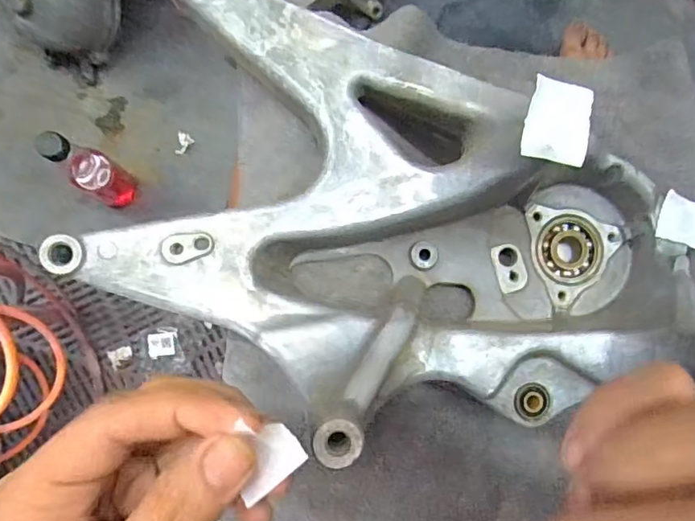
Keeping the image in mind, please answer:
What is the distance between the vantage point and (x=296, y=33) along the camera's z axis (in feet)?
1.026

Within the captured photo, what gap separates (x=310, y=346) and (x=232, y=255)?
6.7 centimetres

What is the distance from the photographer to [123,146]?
2.674ft

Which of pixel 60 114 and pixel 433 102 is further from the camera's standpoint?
pixel 60 114

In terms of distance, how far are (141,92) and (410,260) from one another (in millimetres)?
620

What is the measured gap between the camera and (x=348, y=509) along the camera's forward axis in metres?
0.327

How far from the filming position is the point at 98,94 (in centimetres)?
81.3

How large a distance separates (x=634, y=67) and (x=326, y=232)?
0.886ft

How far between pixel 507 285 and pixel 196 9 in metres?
0.246

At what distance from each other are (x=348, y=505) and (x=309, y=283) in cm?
14.2

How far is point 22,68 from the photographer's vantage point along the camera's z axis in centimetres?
81.6

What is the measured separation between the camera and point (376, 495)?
332 millimetres

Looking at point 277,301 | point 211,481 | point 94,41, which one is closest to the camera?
point 211,481

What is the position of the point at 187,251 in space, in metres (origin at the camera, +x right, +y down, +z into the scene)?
(-0.085, -0.004, 0.296)

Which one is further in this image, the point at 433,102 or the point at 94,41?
the point at 94,41

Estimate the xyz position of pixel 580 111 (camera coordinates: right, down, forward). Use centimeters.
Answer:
(10.6, -6.8, 23.7)

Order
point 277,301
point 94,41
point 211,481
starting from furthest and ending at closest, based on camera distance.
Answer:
1. point 94,41
2. point 277,301
3. point 211,481

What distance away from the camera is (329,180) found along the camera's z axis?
0.306m

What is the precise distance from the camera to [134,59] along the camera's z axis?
797 millimetres

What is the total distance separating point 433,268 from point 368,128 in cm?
9.6

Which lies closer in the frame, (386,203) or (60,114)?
(386,203)

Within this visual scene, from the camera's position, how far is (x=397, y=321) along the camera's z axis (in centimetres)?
27.8

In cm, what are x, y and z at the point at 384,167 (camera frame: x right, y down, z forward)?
(2.1, -5.2, 30.3)
